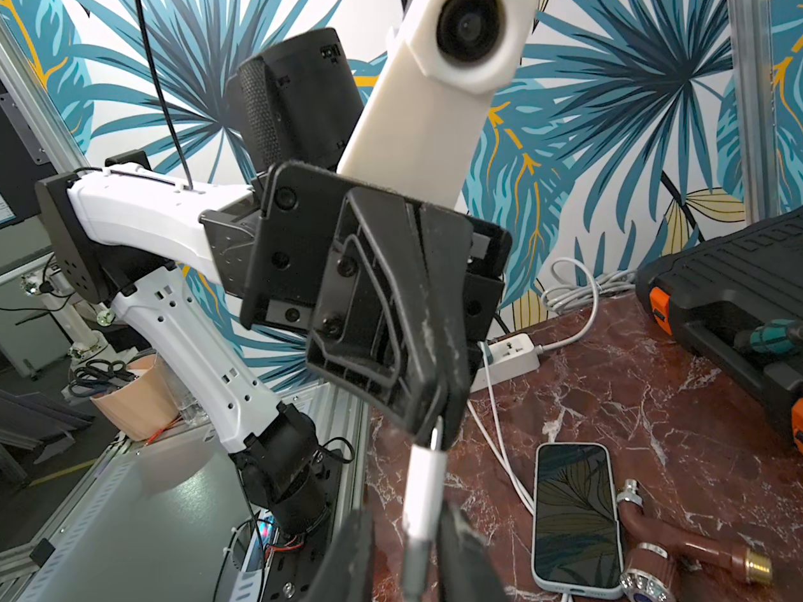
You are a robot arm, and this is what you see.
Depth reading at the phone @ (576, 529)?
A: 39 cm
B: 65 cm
A

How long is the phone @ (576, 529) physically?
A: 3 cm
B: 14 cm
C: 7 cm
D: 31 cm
B

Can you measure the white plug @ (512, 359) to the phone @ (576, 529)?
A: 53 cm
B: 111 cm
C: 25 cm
C

